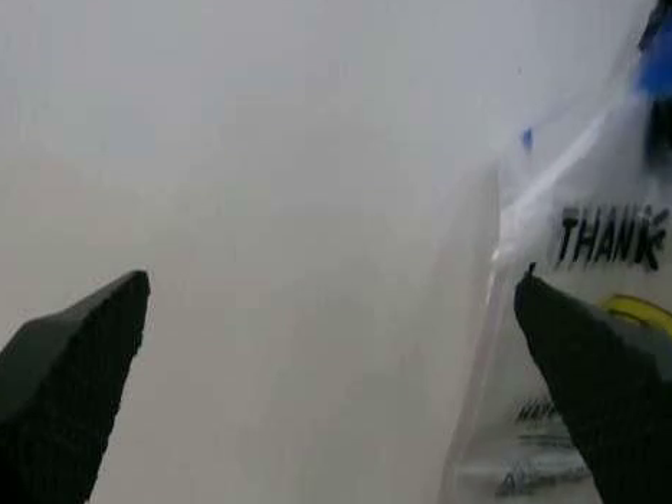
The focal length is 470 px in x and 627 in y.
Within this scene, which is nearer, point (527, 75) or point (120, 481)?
point (527, 75)

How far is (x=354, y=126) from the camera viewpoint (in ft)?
1.553

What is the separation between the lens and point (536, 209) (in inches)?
16.51

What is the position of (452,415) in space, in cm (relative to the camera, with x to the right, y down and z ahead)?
(12.8, 13.6, 52.4)

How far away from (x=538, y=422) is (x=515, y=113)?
9.05 inches

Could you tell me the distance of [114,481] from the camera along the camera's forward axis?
54.9cm

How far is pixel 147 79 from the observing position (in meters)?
0.466

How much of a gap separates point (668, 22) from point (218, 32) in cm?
40.1

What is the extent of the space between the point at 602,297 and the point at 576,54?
0.175m

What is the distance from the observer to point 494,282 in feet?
1.366

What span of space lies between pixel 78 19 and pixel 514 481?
0.564 m

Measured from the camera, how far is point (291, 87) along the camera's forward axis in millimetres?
468

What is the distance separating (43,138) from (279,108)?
0.845 feet

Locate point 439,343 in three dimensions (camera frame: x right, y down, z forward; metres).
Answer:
(0.110, 0.075, 0.511)

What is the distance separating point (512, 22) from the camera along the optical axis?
1.499 ft

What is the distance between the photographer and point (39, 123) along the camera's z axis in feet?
1.556

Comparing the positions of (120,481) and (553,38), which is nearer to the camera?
(553,38)

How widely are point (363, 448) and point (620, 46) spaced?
392 mm

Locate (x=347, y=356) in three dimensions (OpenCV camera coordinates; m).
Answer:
(0.012, 0.087, 0.515)

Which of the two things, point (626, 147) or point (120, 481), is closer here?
point (626, 147)

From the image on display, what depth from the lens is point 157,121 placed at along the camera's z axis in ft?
1.554
